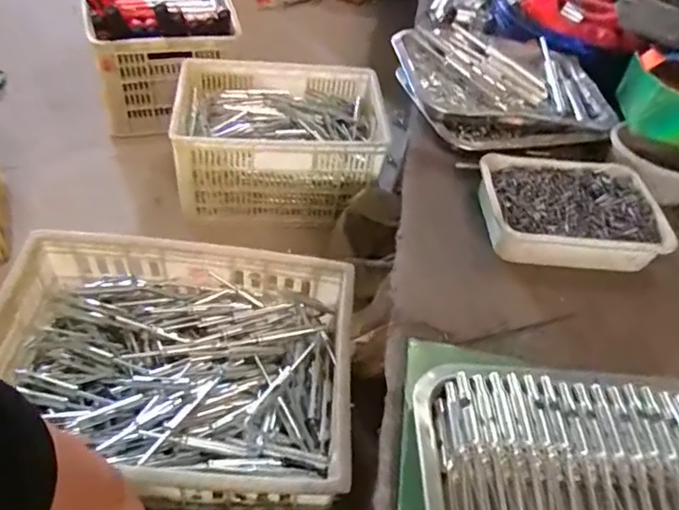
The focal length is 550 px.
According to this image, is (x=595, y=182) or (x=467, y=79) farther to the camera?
(x=467, y=79)

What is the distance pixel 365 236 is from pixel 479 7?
1.715 ft

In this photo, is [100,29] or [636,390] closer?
[636,390]

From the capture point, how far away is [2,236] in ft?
3.78

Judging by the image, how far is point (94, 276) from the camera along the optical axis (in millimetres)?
886

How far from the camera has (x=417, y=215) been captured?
0.59 m

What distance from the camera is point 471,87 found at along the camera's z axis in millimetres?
669

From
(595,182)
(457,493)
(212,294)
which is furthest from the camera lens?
(212,294)

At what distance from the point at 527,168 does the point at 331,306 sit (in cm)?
43.1

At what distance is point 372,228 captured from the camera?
1207mm

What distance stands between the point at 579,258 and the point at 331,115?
2.968 feet

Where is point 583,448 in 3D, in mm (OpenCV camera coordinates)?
(166, 132, 384)

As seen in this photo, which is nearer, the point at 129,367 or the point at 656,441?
the point at 656,441

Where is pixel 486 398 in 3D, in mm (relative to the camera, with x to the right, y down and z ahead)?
(103, 100, 393)

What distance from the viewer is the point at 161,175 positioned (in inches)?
58.44

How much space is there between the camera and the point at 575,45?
2.512ft

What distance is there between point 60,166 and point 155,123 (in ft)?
0.84

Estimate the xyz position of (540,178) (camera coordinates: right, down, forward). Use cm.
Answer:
(20.9, -8.0, 57.9)

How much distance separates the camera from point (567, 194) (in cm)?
56.5

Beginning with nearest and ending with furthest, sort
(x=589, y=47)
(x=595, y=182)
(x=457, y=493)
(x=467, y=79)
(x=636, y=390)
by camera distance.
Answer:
(x=457, y=493)
(x=636, y=390)
(x=595, y=182)
(x=467, y=79)
(x=589, y=47)

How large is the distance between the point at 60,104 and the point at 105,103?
6.94 inches

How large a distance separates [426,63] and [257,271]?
40.5 centimetres

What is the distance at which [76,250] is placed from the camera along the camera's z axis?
851 mm
